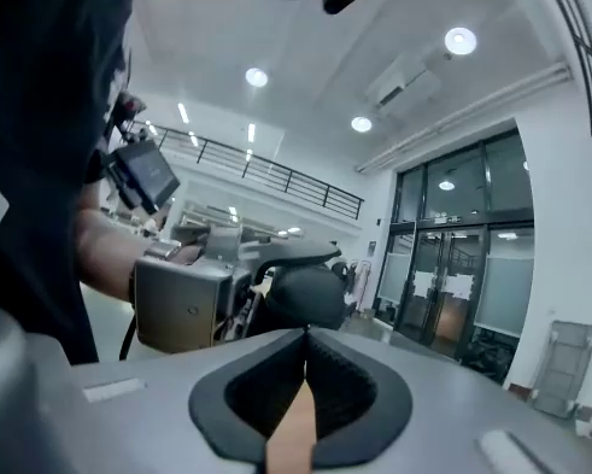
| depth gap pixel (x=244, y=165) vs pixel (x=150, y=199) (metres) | 4.4 |
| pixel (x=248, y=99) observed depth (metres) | 3.8 |
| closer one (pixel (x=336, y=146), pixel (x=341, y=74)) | pixel (x=341, y=74) |
